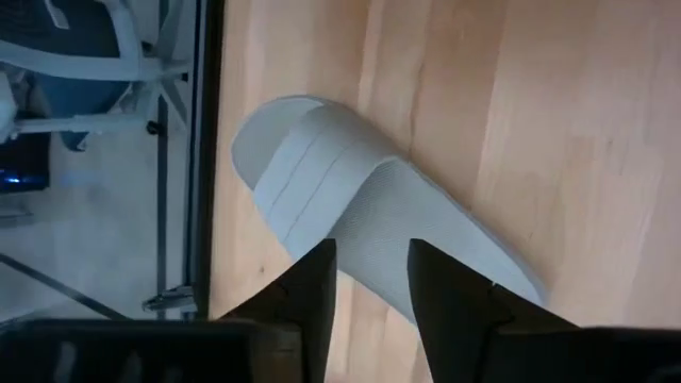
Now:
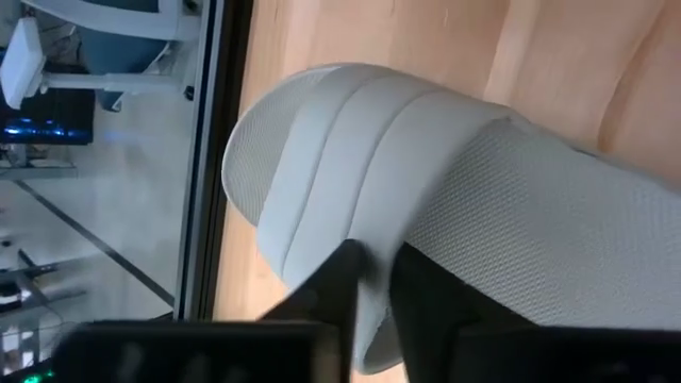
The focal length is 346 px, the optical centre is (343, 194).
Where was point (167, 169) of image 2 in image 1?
[134, 204]
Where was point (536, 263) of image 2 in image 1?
[383, 181]
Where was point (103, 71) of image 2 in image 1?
[69, 114]
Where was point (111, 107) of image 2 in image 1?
[76, 148]
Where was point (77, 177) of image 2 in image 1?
[32, 224]
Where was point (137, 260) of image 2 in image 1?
[108, 300]
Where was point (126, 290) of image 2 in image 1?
hidden
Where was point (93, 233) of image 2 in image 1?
[57, 280]
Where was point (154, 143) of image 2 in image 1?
[118, 180]
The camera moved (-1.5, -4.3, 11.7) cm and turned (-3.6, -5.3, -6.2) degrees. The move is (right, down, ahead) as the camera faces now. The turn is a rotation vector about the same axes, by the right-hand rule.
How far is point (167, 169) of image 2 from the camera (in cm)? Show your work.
In image 1: (134, 204)
Lens distortion: small
Without the rotation = (134, 204) rotated by (3.6, 5.3, 6.2) degrees = (176, 162)
Disparity in x = 176 − 167 = 9 px, too small to triangulate
Depth ≈ 177.8 cm
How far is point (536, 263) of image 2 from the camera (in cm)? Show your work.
In image 1: (383, 181)
Lens distortion: small
Without the rotation = (383, 181) rotated by (3.6, 5.3, 6.2) degrees = (418, 165)
Disparity in x = 418 − 536 = -118 px
Pixels from centre = 418 − 343 = 75 px
Depth = (focal length × move right − pixels from centre × move ahead) / disparity = (346 × (-1.5) − 75 × 11.7) / (-118) = (-519 − 877.5) / (-118) = -1396.5 / (-118) = 11.8 cm
